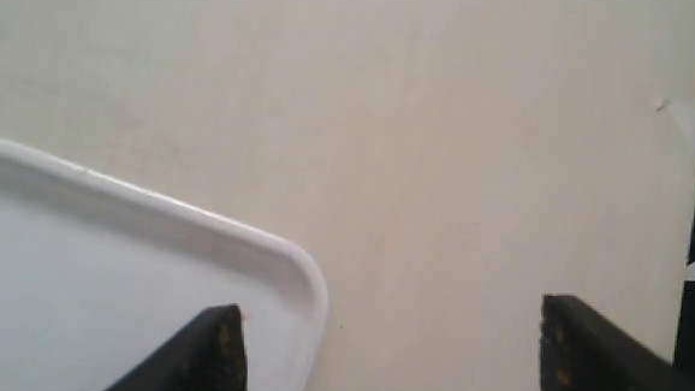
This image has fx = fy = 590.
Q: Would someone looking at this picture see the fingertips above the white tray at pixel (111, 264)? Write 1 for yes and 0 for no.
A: 0
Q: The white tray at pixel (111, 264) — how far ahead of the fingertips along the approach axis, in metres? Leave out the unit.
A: 0.114
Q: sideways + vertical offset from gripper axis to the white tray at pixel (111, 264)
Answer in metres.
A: left by 0.112 / down by 0.043
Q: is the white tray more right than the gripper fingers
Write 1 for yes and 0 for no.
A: 0
